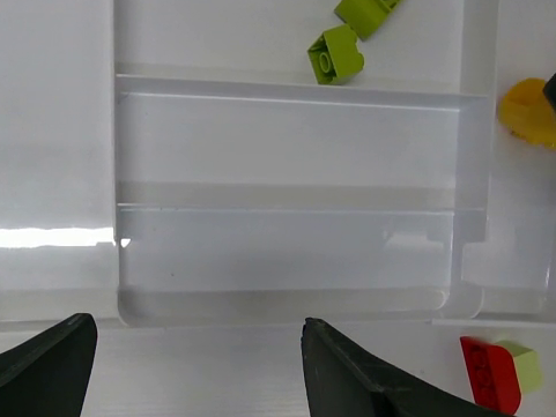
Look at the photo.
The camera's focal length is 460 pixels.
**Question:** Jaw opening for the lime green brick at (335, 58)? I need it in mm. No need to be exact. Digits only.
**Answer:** 34

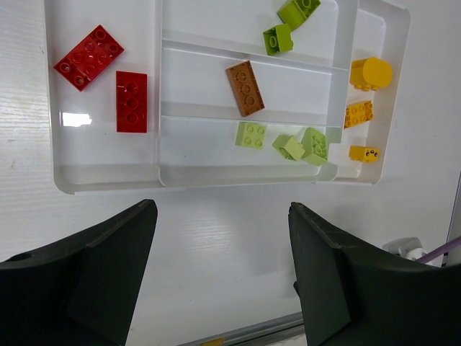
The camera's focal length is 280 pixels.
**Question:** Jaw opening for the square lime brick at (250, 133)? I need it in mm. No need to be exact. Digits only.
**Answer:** 37

